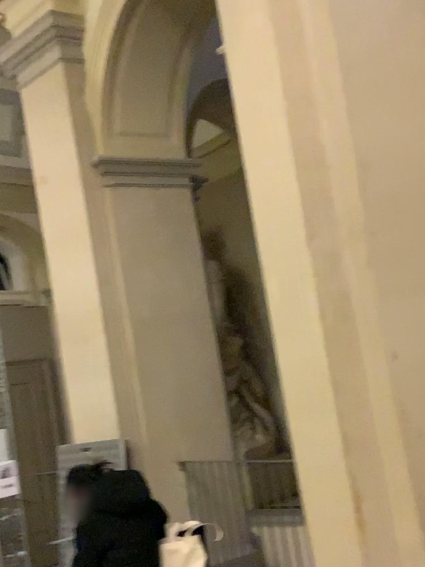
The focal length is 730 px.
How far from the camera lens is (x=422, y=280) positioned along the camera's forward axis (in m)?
3.03

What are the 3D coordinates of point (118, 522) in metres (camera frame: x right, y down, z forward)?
(-0.44, 1.10, 3.35)

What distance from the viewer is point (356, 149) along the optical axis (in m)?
3.04

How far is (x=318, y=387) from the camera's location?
10.3 feet

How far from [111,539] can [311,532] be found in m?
0.93

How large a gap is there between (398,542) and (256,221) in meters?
1.58

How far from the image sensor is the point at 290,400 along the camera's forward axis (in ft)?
11.2

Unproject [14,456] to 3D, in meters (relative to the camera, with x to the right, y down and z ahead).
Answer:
(-1.33, 1.16, 4.88)

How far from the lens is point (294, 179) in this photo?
10.4ft

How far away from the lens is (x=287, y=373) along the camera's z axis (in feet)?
11.2

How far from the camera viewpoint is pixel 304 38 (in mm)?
3218

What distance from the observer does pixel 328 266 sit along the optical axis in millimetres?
3113

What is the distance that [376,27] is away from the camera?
3.18 meters

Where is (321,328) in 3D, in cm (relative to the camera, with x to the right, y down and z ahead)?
(46, 19, 309)
